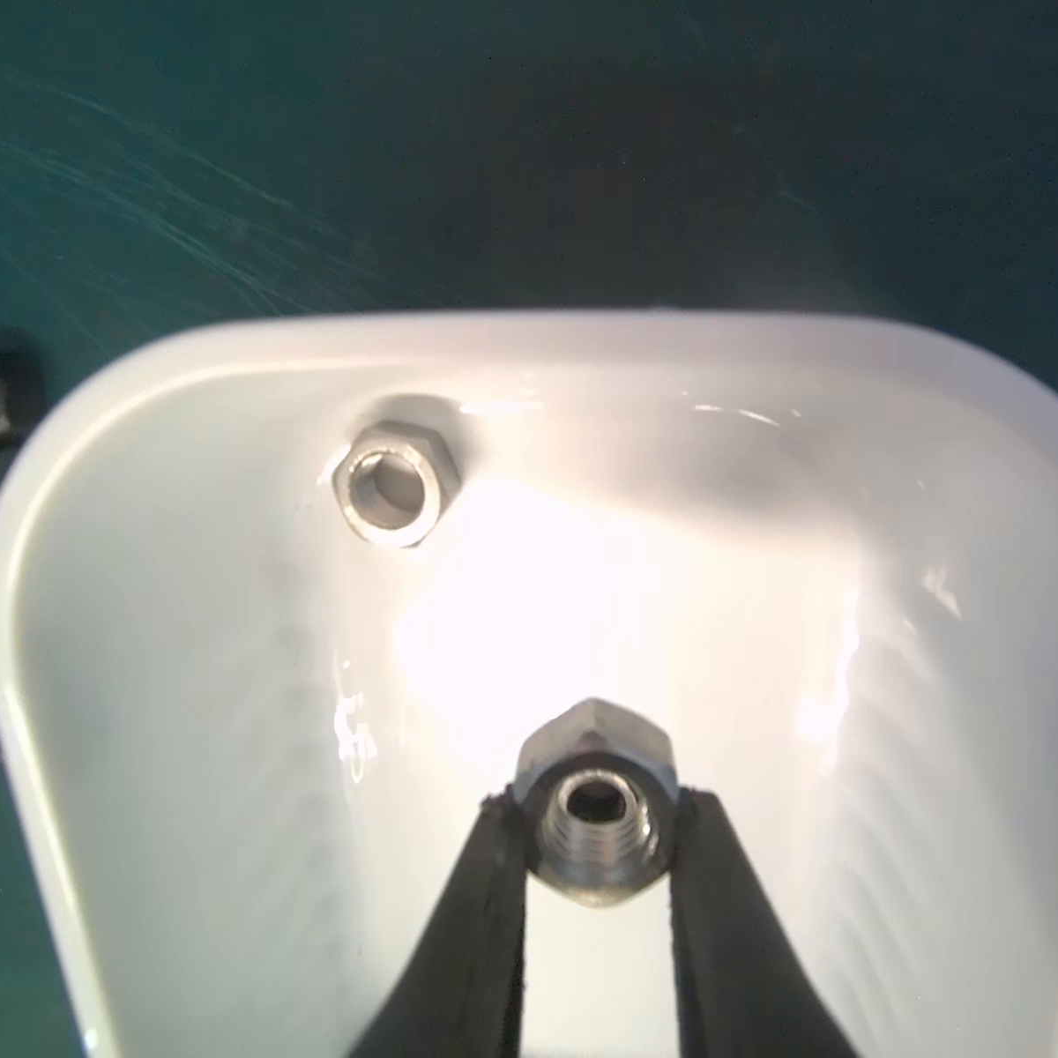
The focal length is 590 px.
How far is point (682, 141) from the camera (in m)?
0.122
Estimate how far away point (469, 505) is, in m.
0.137
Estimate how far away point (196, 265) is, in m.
0.133
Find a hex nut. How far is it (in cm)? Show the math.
Pixel: (396, 475)
Endpoints: (360, 536), (429, 430)
Size in the image = √((429 − 360)² + (536 − 430)²) = 126 px
Actual size ≈ 2.6 cm
Distance from the camera = focal length × actual size ÷ size in the image = 590 × 2.6 ÷ 126 = 12.2 cm
